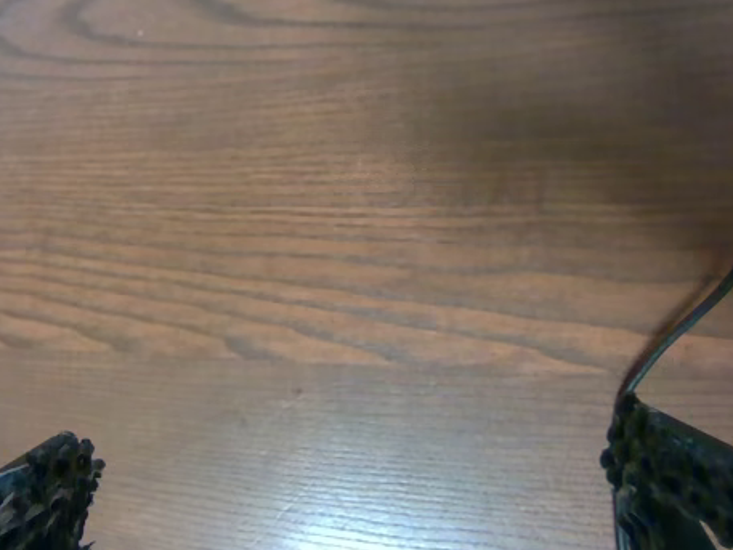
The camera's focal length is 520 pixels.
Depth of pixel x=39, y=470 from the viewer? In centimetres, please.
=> 7.7 cm
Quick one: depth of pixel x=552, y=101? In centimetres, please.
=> 29.7 cm
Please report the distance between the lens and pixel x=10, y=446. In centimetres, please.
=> 32.7 cm
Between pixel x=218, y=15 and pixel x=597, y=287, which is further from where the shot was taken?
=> pixel x=218, y=15
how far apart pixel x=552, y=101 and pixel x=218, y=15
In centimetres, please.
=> 22.6 cm
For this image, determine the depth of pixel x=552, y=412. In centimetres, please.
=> 27.2 cm
